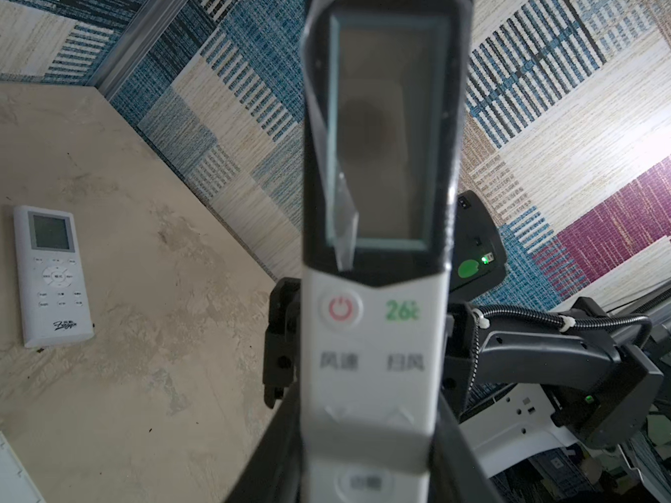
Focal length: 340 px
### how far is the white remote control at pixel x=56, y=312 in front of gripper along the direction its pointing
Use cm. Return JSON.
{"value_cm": 20.4}

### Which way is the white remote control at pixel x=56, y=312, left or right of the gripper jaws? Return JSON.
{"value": "left"}

